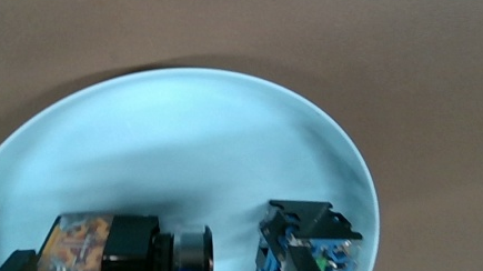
the light blue plate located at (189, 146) camera depth: 18 cm
the light blue plate horizontal offset from tool tip: Right: 1 cm
